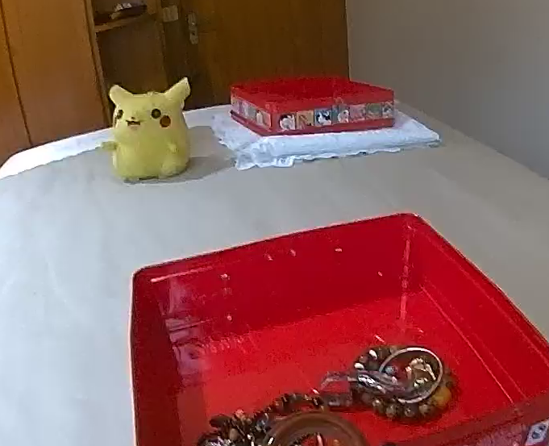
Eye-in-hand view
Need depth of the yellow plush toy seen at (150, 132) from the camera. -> approx. 72.9 cm
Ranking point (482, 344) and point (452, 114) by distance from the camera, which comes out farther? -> point (452, 114)
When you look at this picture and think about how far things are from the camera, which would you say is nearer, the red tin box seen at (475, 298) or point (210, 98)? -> the red tin box seen at (475, 298)
